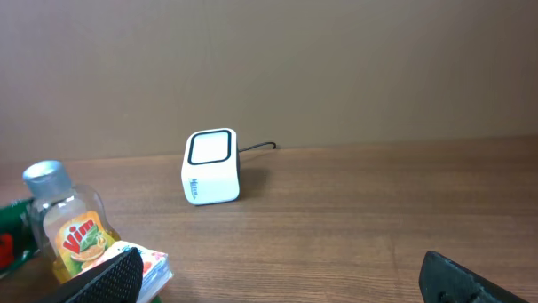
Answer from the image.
fingertip-to-bottle distance - 273 mm.
